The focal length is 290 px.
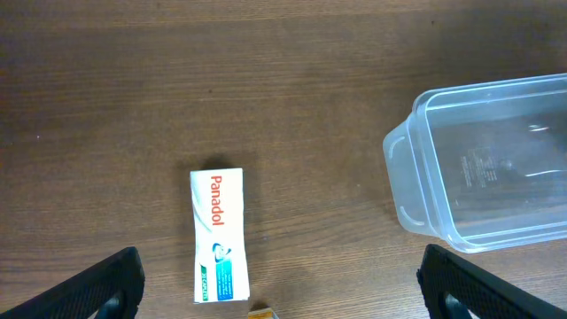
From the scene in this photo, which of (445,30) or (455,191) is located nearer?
(455,191)

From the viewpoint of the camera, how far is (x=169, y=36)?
340 millimetres

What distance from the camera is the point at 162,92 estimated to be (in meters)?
0.325

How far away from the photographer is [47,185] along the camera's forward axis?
0.294 meters

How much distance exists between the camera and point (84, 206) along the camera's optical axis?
0.960 ft

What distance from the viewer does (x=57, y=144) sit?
0.996ft

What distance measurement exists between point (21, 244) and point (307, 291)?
288 mm

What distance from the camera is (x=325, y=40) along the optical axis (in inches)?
13.97

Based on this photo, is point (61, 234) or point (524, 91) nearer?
point (524, 91)

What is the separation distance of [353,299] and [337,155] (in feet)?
0.498

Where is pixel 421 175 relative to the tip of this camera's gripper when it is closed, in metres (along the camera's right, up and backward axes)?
(0.116, 0.021, -0.146)

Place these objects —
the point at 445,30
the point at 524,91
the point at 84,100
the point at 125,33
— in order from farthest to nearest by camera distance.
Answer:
the point at 445,30 → the point at 125,33 → the point at 84,100 → the point at 524,91

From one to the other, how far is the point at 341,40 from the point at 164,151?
24.9 centimetres

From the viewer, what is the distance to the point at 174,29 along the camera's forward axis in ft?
1.122

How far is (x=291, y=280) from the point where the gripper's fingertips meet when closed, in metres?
0.218

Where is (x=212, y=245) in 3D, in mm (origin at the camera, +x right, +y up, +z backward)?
(-66, -78, -264)

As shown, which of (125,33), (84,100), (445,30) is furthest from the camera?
(445,30)

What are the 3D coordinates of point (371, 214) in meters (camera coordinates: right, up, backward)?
(0.096, -0.060, -0.314)

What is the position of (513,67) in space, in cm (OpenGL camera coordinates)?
(29.6, 12.0, -36.8)

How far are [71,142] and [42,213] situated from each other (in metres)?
0.077

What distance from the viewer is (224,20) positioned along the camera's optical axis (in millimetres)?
349

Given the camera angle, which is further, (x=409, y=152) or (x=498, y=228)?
(x=498, y=228)

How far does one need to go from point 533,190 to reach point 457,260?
35.3 cm

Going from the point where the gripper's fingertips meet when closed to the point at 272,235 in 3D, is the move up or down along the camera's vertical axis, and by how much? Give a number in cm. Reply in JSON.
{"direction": "down", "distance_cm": 4.5}

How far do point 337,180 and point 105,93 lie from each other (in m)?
0.276

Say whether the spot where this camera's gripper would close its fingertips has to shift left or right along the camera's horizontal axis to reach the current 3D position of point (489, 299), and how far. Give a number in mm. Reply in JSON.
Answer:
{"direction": "right", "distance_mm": 48}

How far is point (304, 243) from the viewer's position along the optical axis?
30.2 cm
